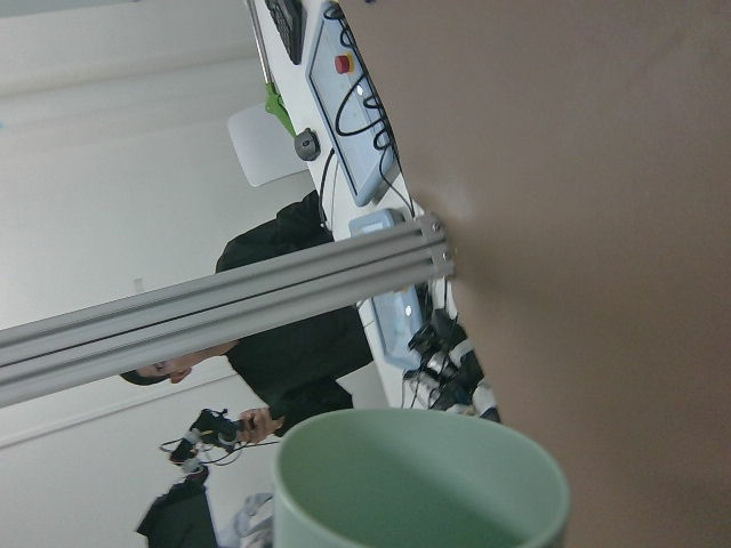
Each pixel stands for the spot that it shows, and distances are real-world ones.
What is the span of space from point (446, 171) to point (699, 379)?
30.1 centimetres

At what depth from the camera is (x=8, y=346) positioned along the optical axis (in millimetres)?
462

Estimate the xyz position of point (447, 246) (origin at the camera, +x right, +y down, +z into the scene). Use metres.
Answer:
(0.085, -0.033, 0.557)

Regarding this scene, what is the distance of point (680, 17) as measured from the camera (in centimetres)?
28.0

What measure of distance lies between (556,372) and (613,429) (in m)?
0.06

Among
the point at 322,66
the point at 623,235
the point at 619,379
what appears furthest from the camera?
the point at 322,66

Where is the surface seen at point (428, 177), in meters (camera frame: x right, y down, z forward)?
(0.067, -0.107, 0.569)

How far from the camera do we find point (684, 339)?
12.37 inches

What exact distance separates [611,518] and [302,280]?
0.33 m

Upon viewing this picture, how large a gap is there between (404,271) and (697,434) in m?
0.30

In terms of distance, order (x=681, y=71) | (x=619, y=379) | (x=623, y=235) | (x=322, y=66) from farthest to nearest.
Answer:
(x=322, y=66) → (x=619, y=379) → (x=623, y=235) → (x=681, y=71)

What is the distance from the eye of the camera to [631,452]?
1.204 ft

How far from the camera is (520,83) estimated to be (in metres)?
0.41

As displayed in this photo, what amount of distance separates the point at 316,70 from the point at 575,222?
683mm

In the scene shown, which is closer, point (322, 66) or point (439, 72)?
point (439, 72)

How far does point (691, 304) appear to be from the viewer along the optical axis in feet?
1.00

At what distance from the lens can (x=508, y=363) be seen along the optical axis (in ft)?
1.59

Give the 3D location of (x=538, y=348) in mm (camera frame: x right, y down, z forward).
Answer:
(143, 60, 442)

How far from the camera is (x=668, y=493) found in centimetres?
34.1

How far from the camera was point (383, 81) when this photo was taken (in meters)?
0.62

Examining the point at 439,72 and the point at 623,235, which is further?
the point at 439,72

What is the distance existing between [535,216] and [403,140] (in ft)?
0.77

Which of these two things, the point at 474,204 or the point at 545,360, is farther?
the point at 474,204
